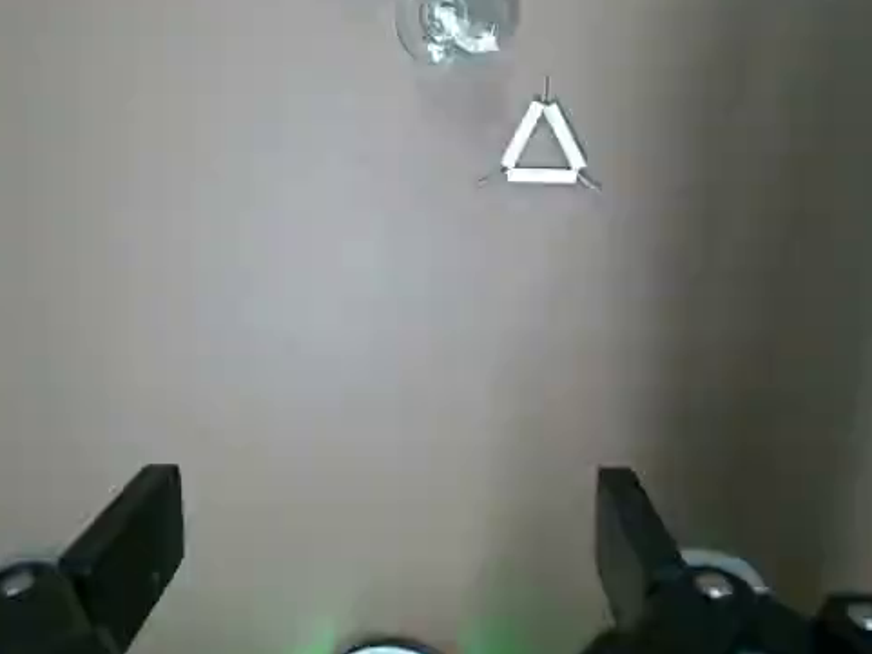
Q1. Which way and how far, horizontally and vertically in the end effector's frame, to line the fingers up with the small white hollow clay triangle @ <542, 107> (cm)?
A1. right by 9.0 cm and up by 11.1 cm

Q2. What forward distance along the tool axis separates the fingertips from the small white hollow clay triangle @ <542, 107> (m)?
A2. around 0.420 m

